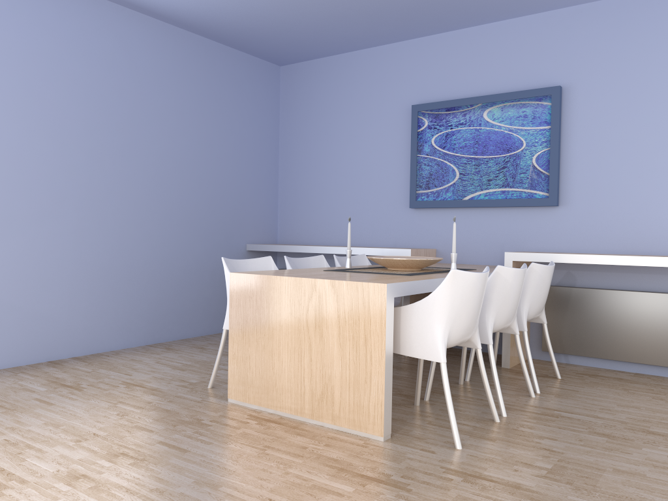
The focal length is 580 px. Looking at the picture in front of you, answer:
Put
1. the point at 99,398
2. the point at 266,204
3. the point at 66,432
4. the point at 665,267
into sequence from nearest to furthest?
the point at 66,432, the point at 99,398, the point at 665,267, the point at 266,204

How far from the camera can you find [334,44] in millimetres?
5325

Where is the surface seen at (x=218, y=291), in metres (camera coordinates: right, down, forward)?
(-1.09, 0.38, 5.42)

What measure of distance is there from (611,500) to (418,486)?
0.69 m

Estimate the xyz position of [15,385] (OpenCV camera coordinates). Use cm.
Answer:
(-190, 81, 345)

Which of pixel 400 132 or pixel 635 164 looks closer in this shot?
pixel 635 164

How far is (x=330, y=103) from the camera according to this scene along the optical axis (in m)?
5.67

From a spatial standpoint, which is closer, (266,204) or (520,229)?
(520,229)

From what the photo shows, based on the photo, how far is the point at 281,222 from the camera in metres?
6.05

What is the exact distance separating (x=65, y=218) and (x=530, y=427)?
3.39 meters

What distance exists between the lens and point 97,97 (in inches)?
172

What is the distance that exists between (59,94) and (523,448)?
377 cm

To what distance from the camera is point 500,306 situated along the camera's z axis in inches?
124

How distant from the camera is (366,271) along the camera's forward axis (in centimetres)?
348

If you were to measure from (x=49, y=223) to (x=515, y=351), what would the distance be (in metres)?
3.49

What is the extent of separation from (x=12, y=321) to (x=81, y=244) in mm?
718

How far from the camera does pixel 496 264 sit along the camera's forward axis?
4.71m

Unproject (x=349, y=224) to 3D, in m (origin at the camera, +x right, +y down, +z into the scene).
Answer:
(0.10, -0.18, 3.89)

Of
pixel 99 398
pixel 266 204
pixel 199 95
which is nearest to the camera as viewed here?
pixel 99 398

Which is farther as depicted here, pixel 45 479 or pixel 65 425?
pixel 65 425

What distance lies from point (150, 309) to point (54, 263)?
35.9 inches

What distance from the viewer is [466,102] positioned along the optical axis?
15.7 feet

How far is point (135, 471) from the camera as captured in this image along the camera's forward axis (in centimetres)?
224
